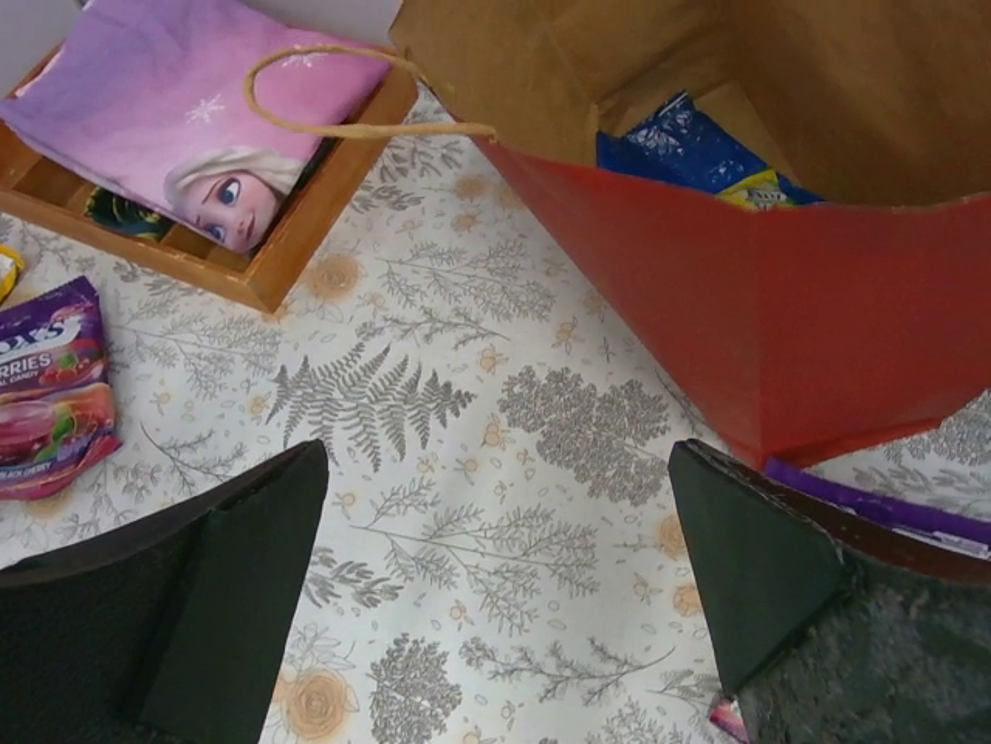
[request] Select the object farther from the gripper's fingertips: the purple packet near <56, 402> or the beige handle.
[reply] The purple packet.
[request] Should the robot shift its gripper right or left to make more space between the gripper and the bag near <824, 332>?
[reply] Left.
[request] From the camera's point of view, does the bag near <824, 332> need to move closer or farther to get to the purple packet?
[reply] Farther.
